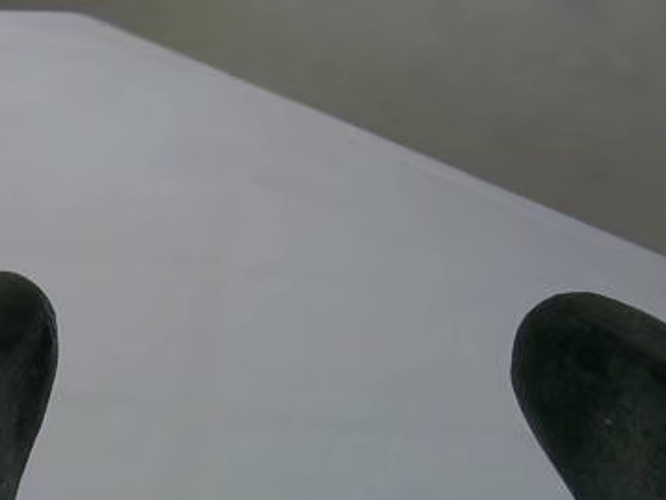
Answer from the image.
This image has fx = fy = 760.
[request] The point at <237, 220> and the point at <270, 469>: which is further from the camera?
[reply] point at <237, 220>
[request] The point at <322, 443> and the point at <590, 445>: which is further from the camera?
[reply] point at <322, 443>
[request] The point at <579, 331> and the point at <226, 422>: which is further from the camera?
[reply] point at <226, 422>
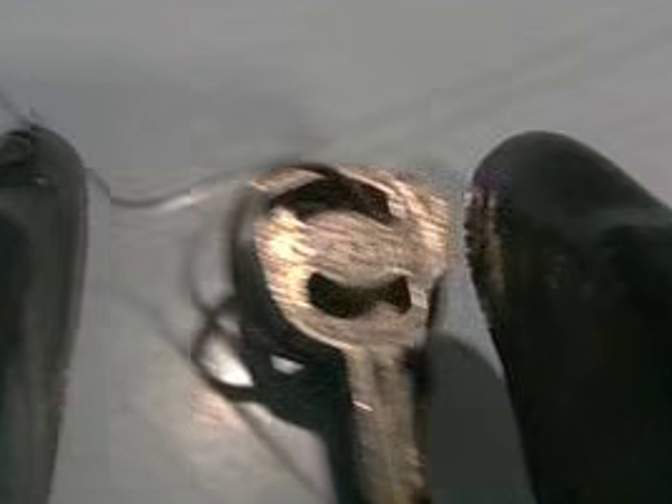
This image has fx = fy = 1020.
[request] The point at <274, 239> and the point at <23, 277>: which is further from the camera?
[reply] point at <274, 239>
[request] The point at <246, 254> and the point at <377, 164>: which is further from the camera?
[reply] point at <377, 164>
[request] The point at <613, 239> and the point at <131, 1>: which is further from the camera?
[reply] point at <131, 1>
